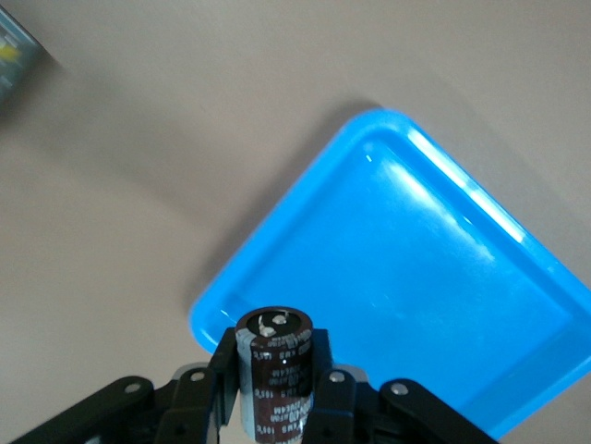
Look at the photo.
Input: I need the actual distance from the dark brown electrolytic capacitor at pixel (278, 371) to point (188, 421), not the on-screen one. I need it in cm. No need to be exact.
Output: about 5 centimetres
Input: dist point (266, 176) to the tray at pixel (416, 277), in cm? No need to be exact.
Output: about 17 centimetres
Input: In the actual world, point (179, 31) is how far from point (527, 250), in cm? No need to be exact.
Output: about 32 centimetres
